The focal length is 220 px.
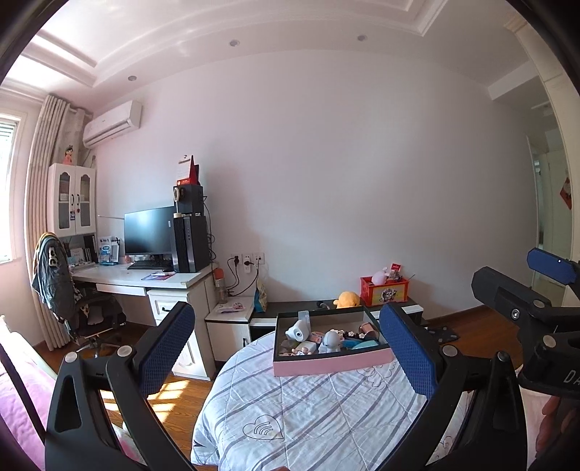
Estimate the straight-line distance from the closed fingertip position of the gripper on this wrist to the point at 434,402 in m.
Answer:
0.10

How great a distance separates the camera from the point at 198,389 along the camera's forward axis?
45.15 inches

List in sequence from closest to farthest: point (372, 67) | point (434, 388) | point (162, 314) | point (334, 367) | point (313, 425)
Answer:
point (434, 388) → point (313, 425) → point (334, 367) → point (162, 314) → point (372, 67)

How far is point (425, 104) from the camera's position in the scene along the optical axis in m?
1.50

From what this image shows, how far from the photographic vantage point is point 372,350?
0.43 m

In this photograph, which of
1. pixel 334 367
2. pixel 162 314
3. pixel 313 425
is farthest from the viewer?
pixel 162 314

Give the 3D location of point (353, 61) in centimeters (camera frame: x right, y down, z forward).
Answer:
(63.2, -163.6, 149.8)

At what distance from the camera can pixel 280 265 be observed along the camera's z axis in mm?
1674

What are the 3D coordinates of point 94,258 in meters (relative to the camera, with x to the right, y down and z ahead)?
(-2.033, 0.209, 1.727)

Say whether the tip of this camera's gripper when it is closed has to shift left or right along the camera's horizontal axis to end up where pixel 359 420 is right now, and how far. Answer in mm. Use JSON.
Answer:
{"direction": "right", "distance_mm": 131}

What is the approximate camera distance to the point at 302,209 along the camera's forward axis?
163.6 cm

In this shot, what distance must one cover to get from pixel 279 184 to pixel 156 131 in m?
1.30

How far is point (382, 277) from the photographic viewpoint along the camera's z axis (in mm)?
1483

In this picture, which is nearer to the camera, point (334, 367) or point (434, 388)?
point (434, 388)

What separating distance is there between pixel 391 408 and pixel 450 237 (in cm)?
185.8

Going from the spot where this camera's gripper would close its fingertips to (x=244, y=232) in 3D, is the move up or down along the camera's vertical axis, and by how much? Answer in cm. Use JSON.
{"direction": "up", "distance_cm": 8.6}

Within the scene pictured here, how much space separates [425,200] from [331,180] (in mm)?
830

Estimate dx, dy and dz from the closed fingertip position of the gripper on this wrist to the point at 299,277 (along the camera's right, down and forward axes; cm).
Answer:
(11.1, 25.6, 154.5)

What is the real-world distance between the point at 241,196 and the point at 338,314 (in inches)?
48.66

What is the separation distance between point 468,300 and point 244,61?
3.17 metres

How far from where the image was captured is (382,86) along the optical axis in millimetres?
1516

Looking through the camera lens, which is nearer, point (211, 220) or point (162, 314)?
point (162, 314)

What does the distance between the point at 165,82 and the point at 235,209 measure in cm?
159.1

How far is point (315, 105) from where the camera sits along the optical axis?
1.57 meters

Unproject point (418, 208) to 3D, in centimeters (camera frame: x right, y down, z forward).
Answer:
(109.6, -25.0, 159.5)

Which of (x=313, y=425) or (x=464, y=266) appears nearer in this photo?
(x=313, y=425)

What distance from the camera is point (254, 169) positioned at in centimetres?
162.9
